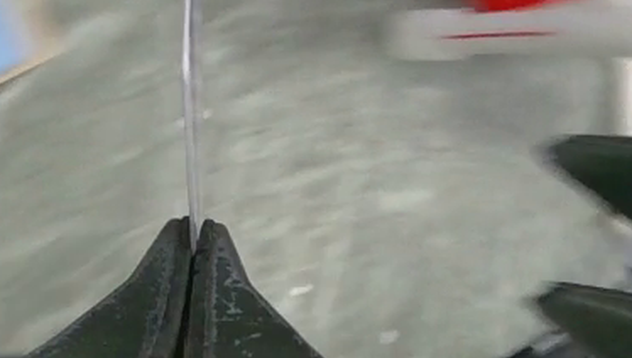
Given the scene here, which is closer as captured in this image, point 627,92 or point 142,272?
point 142,272

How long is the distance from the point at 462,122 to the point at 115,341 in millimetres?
529

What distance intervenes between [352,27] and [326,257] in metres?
0.15

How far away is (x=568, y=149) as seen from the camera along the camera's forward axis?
0.819 feet

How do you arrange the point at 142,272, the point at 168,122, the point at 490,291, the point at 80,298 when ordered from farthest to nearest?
the point at 490,291 → the point at 168,122 → the point at 80,298 → the point at 142,272

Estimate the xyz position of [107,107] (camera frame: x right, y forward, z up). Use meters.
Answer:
(-0.106, 0.359, 0.036)

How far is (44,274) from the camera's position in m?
0.34

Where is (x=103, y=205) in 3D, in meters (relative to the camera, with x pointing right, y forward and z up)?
(-0.109, 0.364, -0.013)

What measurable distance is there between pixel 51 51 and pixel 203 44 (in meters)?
0.09

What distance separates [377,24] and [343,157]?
0.313 ft

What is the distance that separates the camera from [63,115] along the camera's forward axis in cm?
34.3

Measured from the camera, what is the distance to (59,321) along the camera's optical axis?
1.161 feet

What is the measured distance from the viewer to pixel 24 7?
0.32 metres

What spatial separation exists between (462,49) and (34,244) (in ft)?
0.94

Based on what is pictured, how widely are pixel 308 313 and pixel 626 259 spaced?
50.2 cm

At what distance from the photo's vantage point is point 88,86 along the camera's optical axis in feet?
1.15

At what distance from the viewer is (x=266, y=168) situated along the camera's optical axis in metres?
0.44

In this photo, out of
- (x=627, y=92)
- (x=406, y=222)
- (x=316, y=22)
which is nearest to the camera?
(x=316, y=22)

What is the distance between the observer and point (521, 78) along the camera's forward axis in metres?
0.65

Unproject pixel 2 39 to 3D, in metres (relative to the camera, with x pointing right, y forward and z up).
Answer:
(-0.142, 0.314, 0.063)

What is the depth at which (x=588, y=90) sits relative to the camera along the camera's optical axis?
745mm

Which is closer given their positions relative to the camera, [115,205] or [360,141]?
[115,205]

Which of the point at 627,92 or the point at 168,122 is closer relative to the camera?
the point at 168,122
